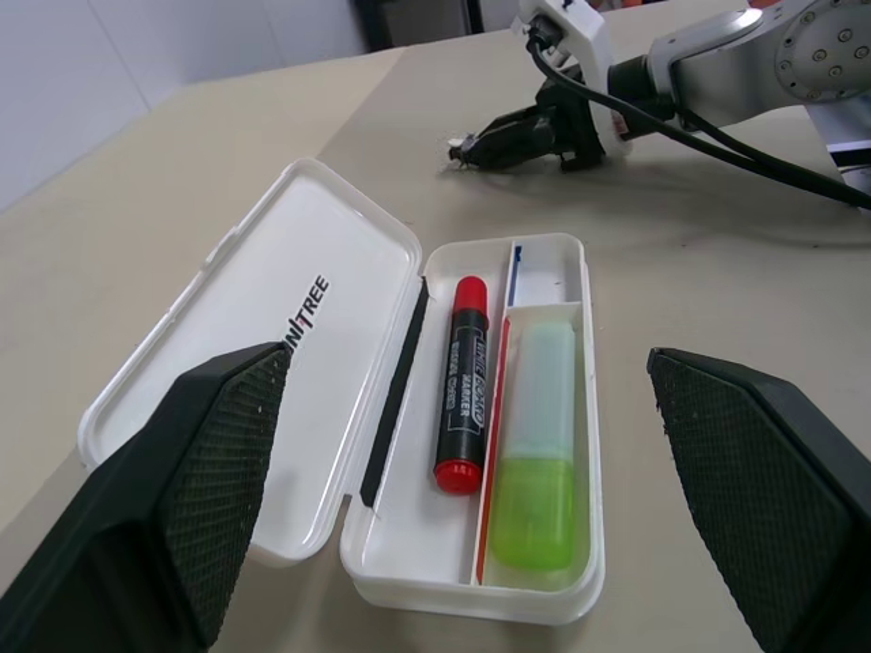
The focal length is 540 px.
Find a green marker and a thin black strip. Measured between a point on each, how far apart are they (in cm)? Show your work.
Green marker: at (534, 502), depth ~ 19.2 cm
Thin black strip: at (373, 475), depth ~ 22.4 cm
Difference across the image ~ 6.1 cm
Depth difference = 22.4 - 19.2 = 3.2 cm
Distance = sqrt(difference across the image**2 + depth difference**2) = sqrt(6.1**2 + 3.2**2) = 6.9 cm
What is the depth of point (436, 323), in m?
0.291
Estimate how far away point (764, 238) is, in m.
0.279
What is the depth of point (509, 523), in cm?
18.9
